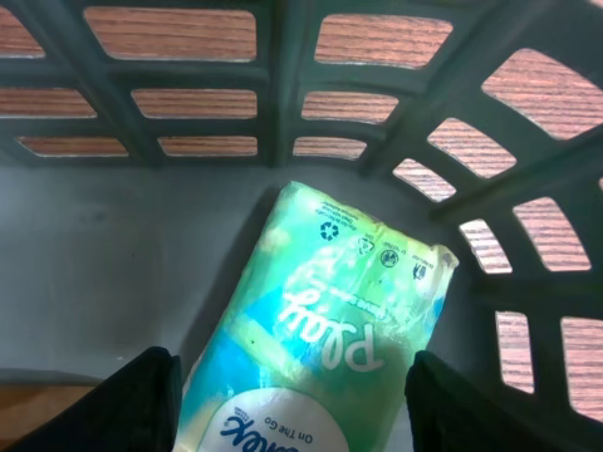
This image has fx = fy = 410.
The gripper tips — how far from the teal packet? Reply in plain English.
The gap is 0.9 cm.
